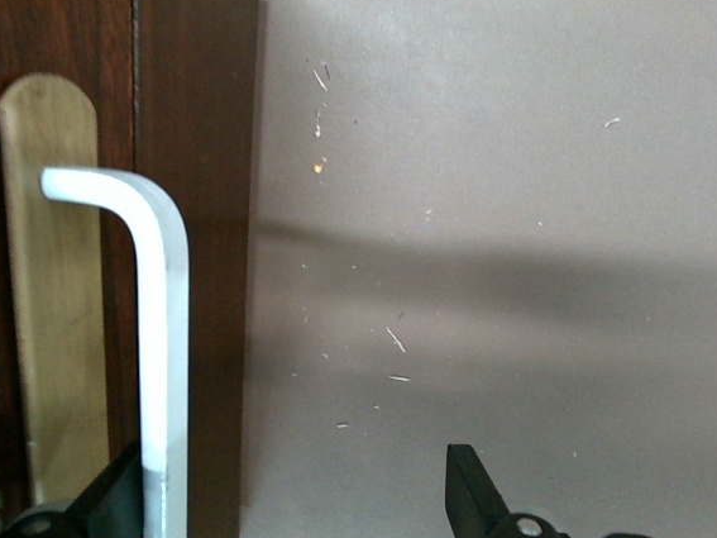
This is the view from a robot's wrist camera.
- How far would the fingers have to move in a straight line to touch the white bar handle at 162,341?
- 0.068 m
